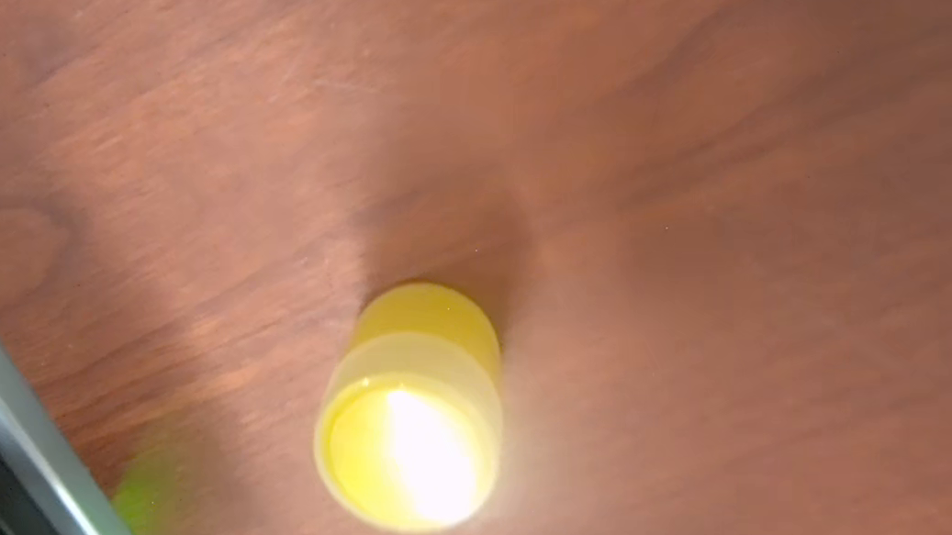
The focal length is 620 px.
1. Wider than 50 mm? I mean the yellow can at [411, 417].
nope
